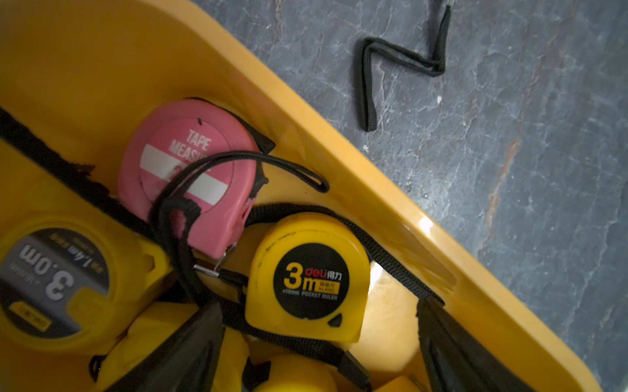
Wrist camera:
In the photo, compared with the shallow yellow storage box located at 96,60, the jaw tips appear lower.
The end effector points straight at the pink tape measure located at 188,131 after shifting 5.6 cm to the left and 6.6 cm up.
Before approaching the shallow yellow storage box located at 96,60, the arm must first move 7.3 cm to the left and 9.1 cm up.
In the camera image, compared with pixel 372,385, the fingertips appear higher.
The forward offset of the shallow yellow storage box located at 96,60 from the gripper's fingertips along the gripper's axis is 2.0 cm.
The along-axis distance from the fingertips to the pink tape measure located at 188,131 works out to 3.3 cm.
